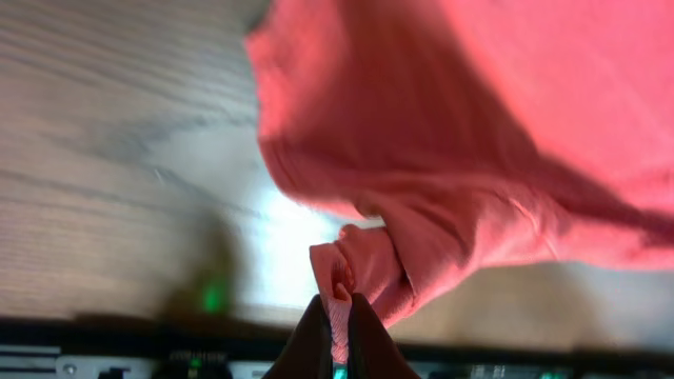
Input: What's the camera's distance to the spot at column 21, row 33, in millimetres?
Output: Roughly 174 millimetres
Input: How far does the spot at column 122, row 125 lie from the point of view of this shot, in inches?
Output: Roughly 8.0 inches
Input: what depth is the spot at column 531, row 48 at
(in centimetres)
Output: Roughly 21.1 centimetres
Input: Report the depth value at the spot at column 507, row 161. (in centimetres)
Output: Roughly 24.1 centimetres
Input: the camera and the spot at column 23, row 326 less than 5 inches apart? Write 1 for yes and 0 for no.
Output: 0
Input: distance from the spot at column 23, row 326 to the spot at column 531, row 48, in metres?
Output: Roughly 0.423 metres
